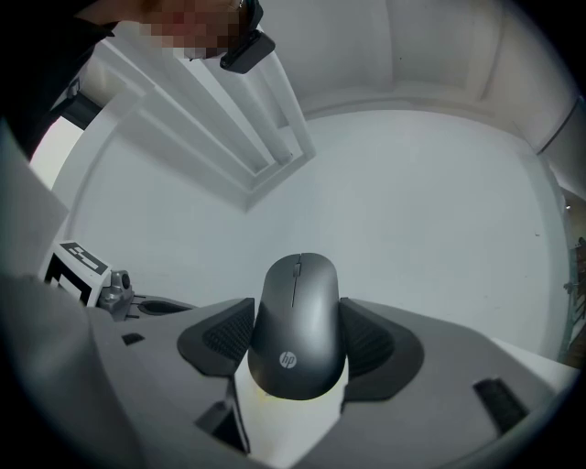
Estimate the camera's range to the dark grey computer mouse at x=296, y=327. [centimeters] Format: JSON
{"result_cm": 7.1}
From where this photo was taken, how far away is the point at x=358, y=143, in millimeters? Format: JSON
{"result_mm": 846}
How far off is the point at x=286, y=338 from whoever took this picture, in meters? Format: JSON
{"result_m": 0.067}
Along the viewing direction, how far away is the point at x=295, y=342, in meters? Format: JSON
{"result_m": 0.065}
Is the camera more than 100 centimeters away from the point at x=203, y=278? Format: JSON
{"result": false}
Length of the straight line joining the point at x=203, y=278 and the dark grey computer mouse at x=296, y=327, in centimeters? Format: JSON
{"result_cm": 88.5}
